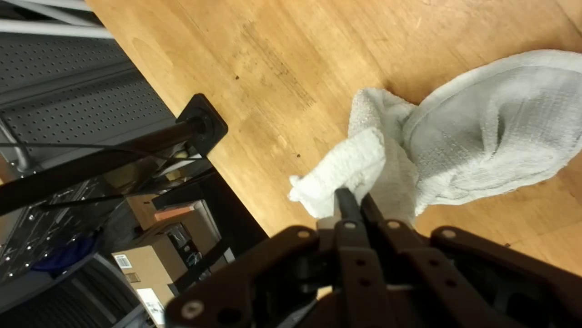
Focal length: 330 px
> Give the depth of the surface at (516, 33) relative to the camera.
approximately 0.298 m
> Give the depth of the surface at (122, 264) relative to the camera.
approximately 1.180 m
> Give the depth of the surface at (420, 69) relative to the camera.
approximately 0.349 m
> Give the depth of the surface at (107, 240) relative to the camera.
approximately 2.792 m
